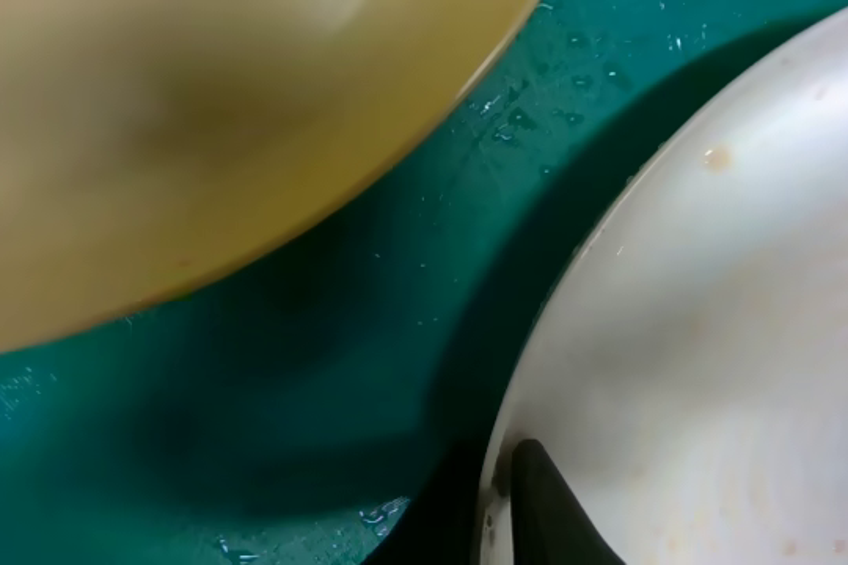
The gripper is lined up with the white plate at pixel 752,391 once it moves 5 cm right and 1 cm up.
